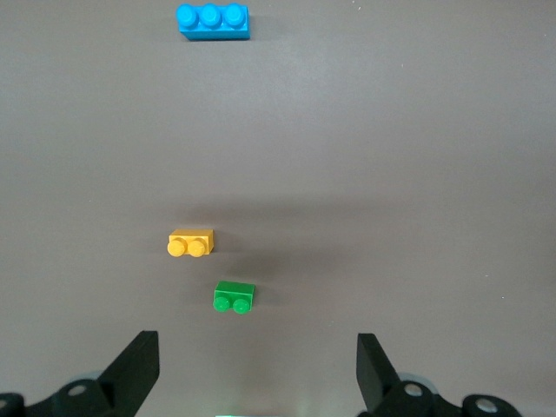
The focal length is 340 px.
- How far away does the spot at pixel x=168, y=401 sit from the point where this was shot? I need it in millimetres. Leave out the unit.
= 674
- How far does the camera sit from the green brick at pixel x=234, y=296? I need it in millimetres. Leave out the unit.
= 544
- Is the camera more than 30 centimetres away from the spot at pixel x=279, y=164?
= yep
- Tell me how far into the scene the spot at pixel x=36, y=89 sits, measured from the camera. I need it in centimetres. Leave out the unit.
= 50.6
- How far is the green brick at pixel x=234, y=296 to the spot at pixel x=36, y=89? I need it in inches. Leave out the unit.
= 17.3
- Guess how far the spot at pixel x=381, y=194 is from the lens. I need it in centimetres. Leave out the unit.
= 54.5
